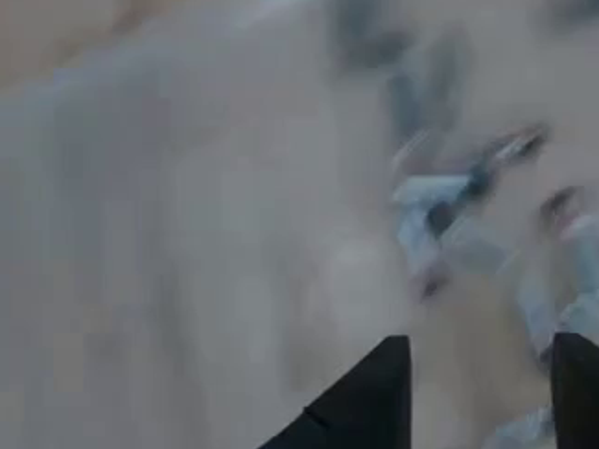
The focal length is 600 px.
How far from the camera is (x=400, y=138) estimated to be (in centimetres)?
28.7

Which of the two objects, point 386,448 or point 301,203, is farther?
point 301,203

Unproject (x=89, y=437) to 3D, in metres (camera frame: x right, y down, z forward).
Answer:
(-0.100, 0.104, 0.308)

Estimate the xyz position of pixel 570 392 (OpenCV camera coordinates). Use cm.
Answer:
(4.2, 2.6, 8.6)

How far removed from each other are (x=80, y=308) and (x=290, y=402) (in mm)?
116

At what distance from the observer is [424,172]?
282mm

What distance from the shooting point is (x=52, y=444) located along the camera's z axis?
1.027 feet

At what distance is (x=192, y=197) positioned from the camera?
1.022 ft

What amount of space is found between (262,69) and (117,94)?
0.077m

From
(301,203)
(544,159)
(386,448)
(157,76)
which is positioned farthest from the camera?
(157,76)

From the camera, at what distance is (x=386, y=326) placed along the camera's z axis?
277 mm

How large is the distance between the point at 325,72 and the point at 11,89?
166mm

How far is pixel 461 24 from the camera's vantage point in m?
0.287

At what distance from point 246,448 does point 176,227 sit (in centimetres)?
11.2

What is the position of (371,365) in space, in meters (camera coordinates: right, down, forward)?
(0.011, 0.021, 0.088)

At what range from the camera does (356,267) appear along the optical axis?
0.284 meters

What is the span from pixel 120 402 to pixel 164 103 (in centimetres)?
14.9

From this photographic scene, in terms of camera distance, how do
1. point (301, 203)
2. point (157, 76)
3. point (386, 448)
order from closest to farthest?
point (386, 448) → point (301, 203) → point (157, 76)

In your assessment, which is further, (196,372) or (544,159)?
(196,372)

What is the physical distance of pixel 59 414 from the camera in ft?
1.030

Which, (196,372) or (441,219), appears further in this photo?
(196,372)

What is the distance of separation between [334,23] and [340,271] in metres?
0.124

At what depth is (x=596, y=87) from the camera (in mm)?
265
